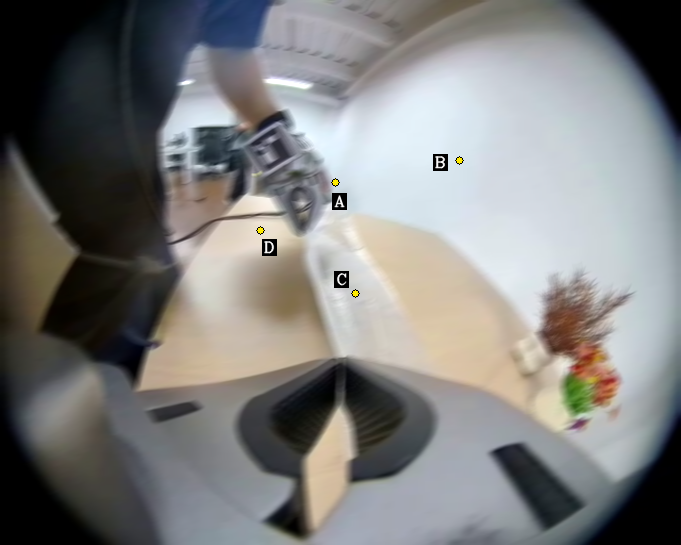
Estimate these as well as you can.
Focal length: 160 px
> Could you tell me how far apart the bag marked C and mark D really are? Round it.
Measured point to point, the bag marked C and mark D are 10in apart.
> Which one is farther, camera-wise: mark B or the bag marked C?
Of mark B and the bag marked C, the one sitting further away is mark B.
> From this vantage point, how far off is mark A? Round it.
Mark A sits 120in from the camera.
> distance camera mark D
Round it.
Seen from the camera, mark D lies at a depth of 14in.
